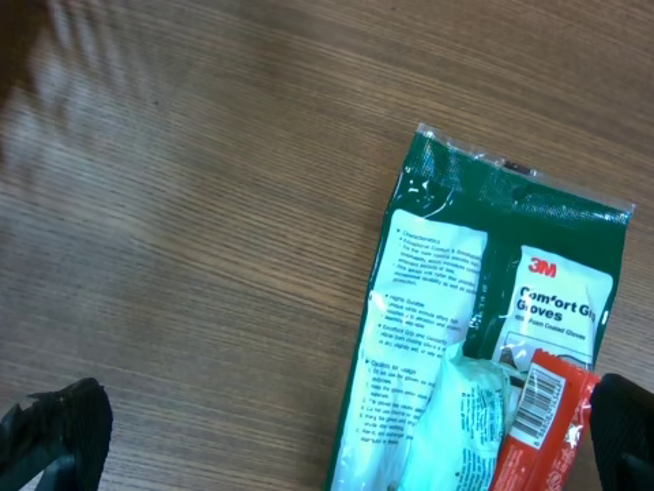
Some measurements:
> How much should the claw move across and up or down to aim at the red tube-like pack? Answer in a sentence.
The in-plane displacement between the gripper axis and the red tube-like pack amounts to 8 cm to the right and 8 cm down.
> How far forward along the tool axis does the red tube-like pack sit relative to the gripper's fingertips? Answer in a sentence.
The fingertips would come level with the red tube-like pack after a forward move of 6 cm.
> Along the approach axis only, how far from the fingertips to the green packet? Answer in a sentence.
Depth-wise, along the approach, the green packet lies in front of the fingers by 13 cm.
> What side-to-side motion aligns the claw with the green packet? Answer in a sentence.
Taken left-right from the claw, the green packet is located 7 cm to the right.
